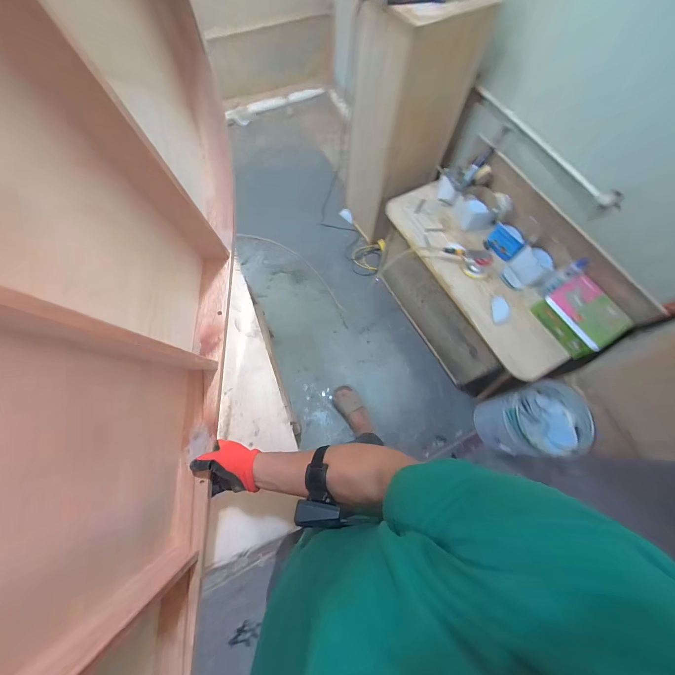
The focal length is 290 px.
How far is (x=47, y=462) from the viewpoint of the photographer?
0.976 ft

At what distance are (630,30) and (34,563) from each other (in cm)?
182.5

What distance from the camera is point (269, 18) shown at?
6.038ft

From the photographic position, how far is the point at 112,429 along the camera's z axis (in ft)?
1.241

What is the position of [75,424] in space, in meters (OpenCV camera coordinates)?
(-0.297, 0.098, 0.326)

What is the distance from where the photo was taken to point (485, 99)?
1172mm

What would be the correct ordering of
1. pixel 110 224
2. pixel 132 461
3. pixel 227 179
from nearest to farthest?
pixel 110 224, pixel 132 461, pixel 227 179

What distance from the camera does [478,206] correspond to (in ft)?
4.036

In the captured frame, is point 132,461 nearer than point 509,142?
Yes

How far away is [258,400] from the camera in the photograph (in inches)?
27.95

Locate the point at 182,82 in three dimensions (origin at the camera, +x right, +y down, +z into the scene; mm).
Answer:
(-289, -477, 537)

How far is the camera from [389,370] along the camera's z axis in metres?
1.538

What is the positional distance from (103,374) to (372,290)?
4.675ft

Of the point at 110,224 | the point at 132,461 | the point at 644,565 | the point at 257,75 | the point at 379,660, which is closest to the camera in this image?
the point at 644,565

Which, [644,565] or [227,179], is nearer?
[644,565]

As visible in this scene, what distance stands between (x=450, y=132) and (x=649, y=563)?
1.538 meters

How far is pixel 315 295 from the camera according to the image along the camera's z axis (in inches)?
63.96

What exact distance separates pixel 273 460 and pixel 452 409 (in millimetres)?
1179

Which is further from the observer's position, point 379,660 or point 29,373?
point 29,373

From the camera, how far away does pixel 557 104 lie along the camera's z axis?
118.6 centimetres

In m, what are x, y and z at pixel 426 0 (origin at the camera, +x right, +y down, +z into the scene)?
(0.277, -1.054, 0.897)

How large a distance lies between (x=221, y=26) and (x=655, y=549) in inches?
110.03

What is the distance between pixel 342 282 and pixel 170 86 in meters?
1.192
